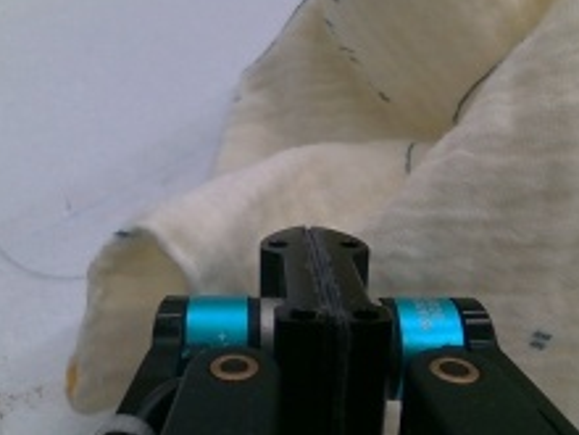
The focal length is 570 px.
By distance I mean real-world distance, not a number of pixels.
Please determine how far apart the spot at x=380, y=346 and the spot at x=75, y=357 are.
0.08 m
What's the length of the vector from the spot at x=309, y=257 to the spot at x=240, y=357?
0.03 m
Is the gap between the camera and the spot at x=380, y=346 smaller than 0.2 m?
Yes
